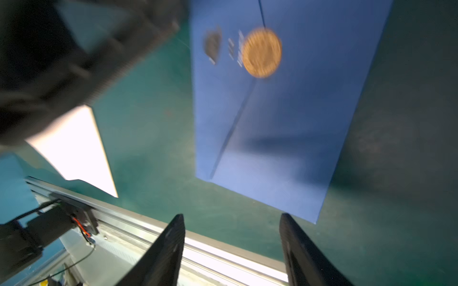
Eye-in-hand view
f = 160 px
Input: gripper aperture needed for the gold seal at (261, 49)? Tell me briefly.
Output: 26 mm or so.
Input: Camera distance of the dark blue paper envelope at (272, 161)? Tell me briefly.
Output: The depth is 125 mm.
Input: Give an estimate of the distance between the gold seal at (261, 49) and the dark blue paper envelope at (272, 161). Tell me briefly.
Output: Around 75 mm.
